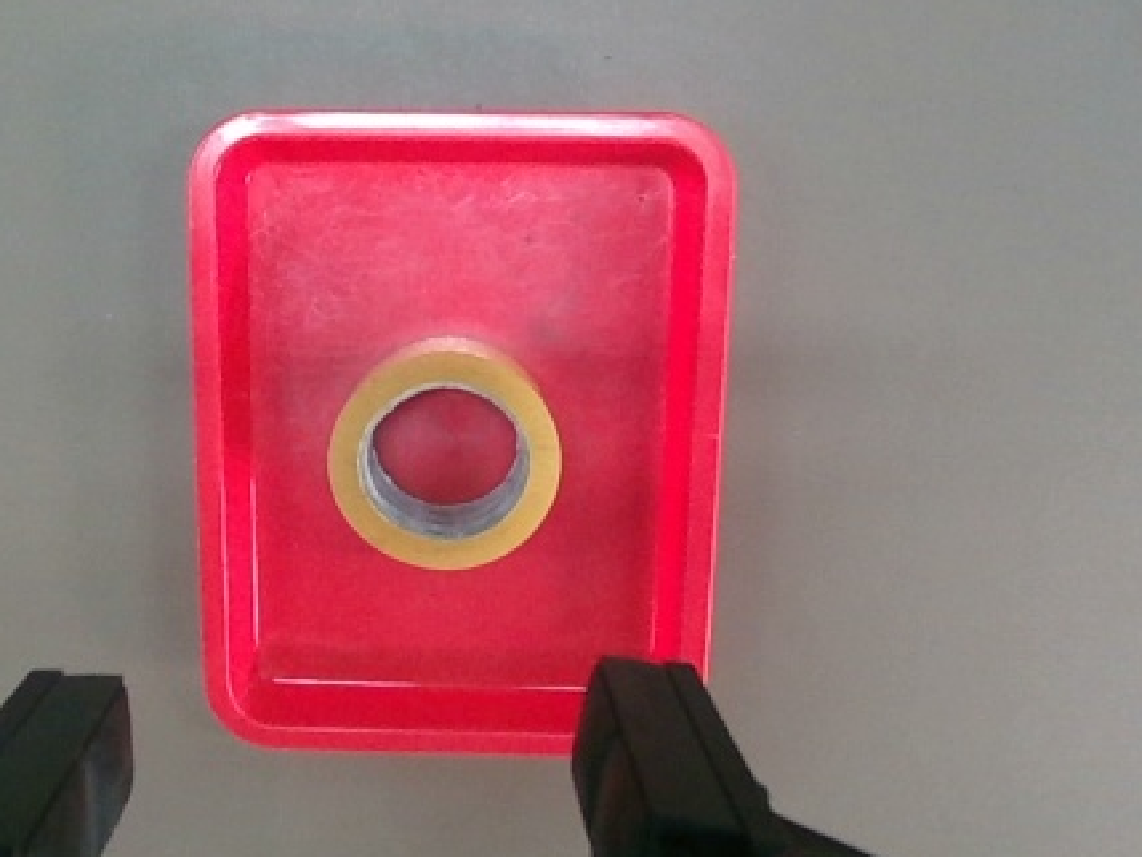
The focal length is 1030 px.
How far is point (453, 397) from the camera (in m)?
0.546
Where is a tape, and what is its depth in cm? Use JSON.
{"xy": [435, 536], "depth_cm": 51.4}
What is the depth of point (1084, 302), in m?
0.524
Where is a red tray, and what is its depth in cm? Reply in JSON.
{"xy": [501, 278], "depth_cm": 53.4}
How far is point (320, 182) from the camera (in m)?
0.529
